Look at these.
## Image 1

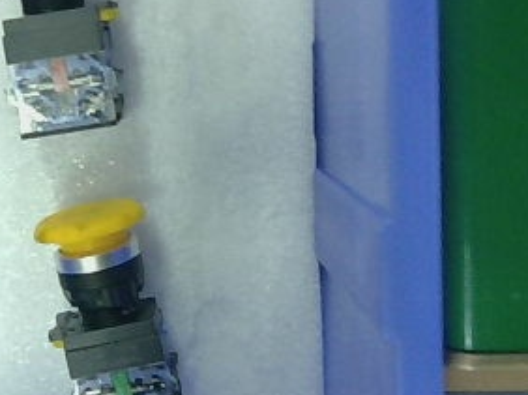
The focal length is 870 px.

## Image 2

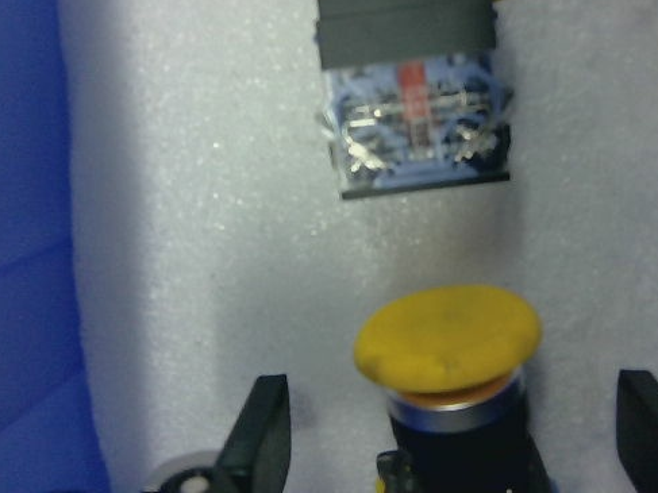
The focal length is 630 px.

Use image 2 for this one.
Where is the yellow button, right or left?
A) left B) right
B
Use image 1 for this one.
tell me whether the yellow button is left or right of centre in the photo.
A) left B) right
A
